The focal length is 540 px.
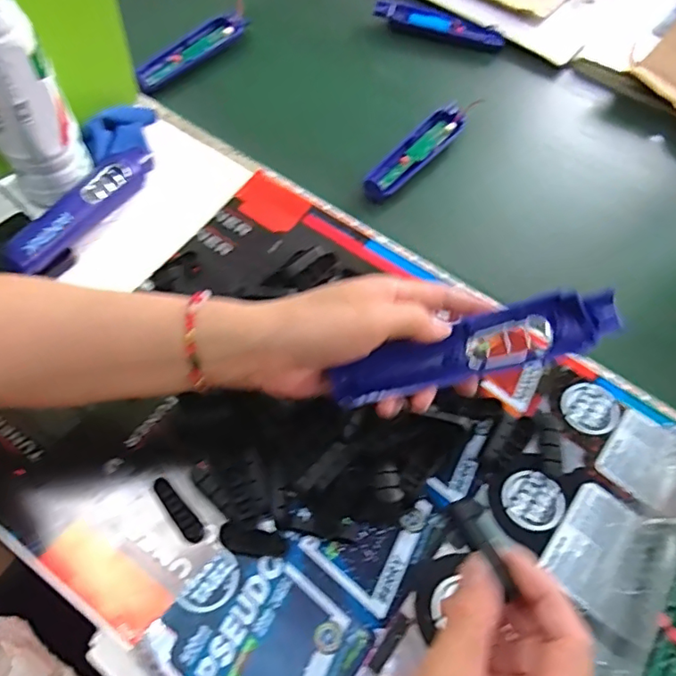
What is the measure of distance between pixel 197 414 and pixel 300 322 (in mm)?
154

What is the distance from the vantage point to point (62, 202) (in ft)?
1.518

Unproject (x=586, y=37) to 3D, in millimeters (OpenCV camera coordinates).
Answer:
(332, -401, 733)

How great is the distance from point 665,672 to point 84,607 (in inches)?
13.94

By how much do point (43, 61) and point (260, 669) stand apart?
0.459 m

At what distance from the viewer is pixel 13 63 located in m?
0.382

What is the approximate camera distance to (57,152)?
45.3 centimetres

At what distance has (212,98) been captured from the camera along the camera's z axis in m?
0.650

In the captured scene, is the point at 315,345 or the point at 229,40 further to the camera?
the point at 229,40

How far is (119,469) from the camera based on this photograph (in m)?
0.384

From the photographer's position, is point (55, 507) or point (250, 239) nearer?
point (55, 507)

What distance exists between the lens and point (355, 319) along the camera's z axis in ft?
0.953

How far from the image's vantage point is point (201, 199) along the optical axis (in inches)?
21.69

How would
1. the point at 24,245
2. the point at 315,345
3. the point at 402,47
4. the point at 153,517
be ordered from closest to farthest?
the point at 315,345
the point at 153,517
the point at 24,245
the point at 402,47

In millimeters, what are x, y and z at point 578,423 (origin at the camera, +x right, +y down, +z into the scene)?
(194, 69, 440)

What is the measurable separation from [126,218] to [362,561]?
0.373 m

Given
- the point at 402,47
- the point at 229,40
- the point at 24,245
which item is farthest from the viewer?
the point at 402,47

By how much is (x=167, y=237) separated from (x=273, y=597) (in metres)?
0.357

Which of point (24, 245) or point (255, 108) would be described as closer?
point (24, 245)

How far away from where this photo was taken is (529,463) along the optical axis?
416 mm

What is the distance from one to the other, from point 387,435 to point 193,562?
0.156m

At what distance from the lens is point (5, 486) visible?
36.7 cm

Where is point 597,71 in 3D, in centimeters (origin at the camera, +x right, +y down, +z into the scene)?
(33.6, -34.5, 71.2)
